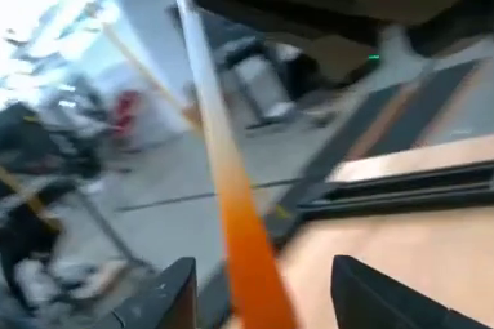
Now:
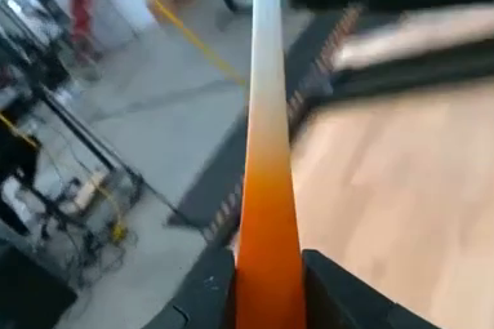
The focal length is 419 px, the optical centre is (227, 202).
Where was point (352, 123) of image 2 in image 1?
[342, 236]
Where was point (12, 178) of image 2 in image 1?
[33, 259]
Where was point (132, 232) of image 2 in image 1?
hidden
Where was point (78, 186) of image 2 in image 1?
[93, 273]
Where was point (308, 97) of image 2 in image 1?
[305, 208]
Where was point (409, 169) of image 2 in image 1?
hidden
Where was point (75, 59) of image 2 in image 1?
[112, 155]
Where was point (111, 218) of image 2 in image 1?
hidden
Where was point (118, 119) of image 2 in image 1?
[144, 212]
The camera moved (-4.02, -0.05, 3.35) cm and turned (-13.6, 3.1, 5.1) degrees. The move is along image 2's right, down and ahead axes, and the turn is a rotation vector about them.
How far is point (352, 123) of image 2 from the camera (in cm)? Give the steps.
In image 1: (342, 236)
Lens distortion: small
With the camera's turn undone = (342, 236) rotated by (13.6, -3.1, -5.1) degrees = (317, 127)
Disparity in x = 317 - 352 = -35 px
Pixels from centre = 317 - 227 = 90 px
Depth = (focal length × move right - pixels from centre × move ahead) / disparity = (419 × (-4.02) - 90 × 3.35) / (-35) = (-1684.38 - 301.5) / (-35) = -1985.88 / (-35) = 56.7 cm
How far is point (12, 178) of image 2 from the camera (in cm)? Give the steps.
In image 1: (33, 259)
Lens distortion: small
With the camera's turn undone = (33, 259) rotated by (13.6, -3.1, -5.1) degrees = (8, 178)
Disparity in x = 8 - 12 = -4 px, too small to triangulate
Depth ≈ 272.0 cm
